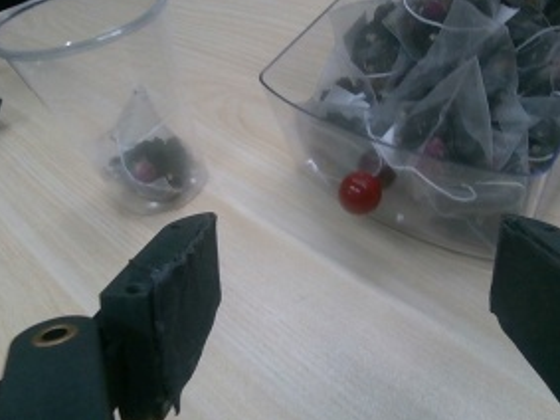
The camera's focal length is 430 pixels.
Q1. Report the depth value at the spot at pixel (398,131).
1: 17.6 cm 2: 4.5 cm 3: 8.8 cm
A1. 1

Q2. i need the depth for the spot at pixel (303,147)
1: 19.3 cm 2: 38.7 cm 3: 9.6 cm 4: 77.7 cm
A2. 1

Q3. camera distance: the spot at pixel (38,187) less than the spot at pixel (216,20)?
1: No 2: Yes
A3. 2

Q4. quick q: the spot at pixel (30,96) under 20 cm from the cam?
1: No 2: Yes
A4. 1

Q5. I want to know how far the spot at pixel (357,113) is from the spot at pixel (335,159).
1: 3.0 cm 2: 5.3 cm
A5. 1

Q6. camera to the spot at pixel (357,113) distance pls
1: 34.2 cm 2: 6.3 cm 3: 11.1 cm 4: 19.5 cm
A6. 4

Q7. What depth would a depth sensor at the camera report for the spot at pixel (335,159)?
1: 35.3 cm 2: 17.9 cm 3: 4.6 cm 4: 9.1 cm
A7. 2

